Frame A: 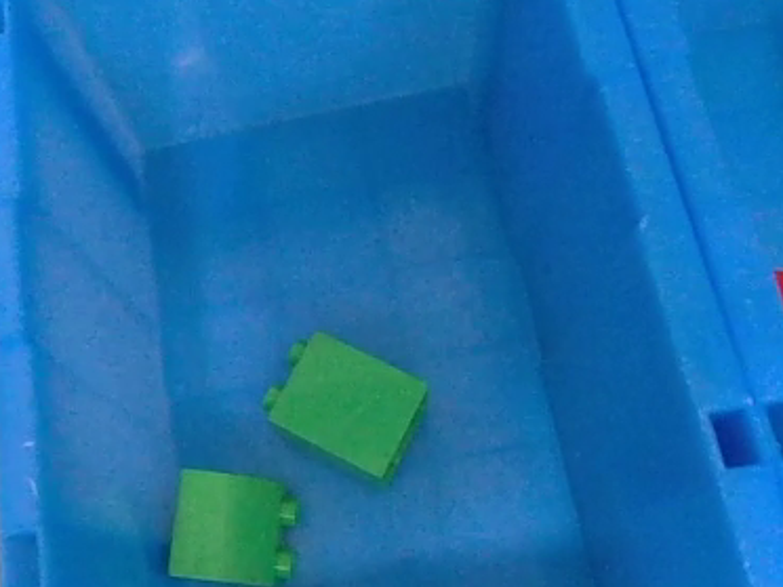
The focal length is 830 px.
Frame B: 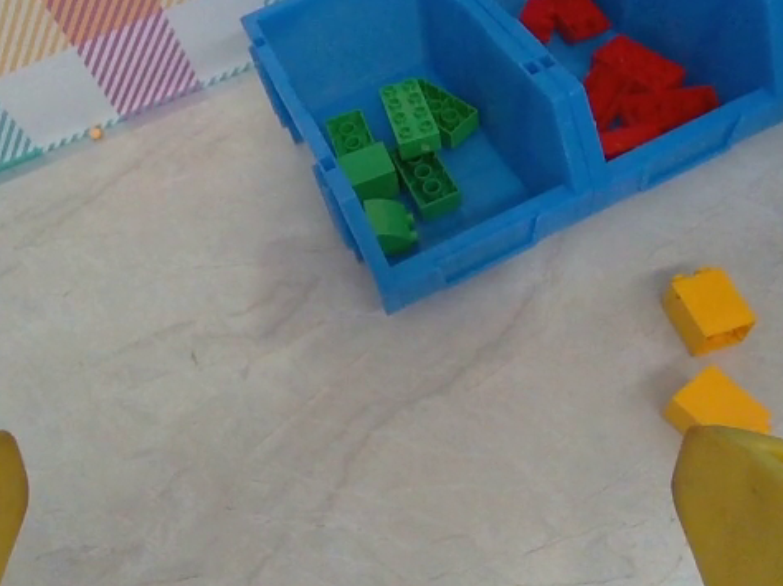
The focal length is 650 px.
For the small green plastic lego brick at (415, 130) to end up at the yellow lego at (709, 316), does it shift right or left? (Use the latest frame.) right
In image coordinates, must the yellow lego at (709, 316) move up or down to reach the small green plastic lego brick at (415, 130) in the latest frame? up
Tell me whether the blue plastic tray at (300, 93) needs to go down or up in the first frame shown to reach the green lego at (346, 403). down
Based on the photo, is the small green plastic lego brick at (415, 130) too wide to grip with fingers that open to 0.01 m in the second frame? yep
